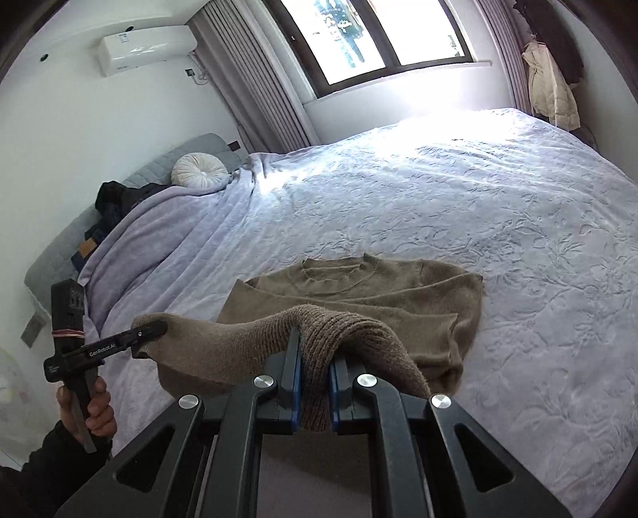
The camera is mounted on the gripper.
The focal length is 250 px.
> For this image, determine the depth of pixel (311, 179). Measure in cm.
Roughly 91.6 centimetres.
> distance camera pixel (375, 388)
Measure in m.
Close to 0.073 metres.
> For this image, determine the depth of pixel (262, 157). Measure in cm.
About 134.9 centimetres.
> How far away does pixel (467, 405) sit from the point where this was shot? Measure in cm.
Pixel (467, 405) sits about 16.7 centimetres away.
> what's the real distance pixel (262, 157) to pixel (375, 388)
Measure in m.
It's about 1.509 metres.
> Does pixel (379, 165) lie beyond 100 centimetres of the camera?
No.
